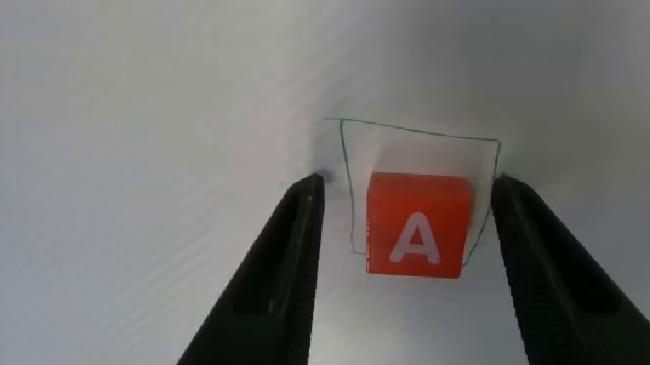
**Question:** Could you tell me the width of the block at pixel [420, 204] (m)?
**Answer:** about 0.028 m

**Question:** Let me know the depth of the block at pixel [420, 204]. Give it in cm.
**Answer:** about 10.9 cm

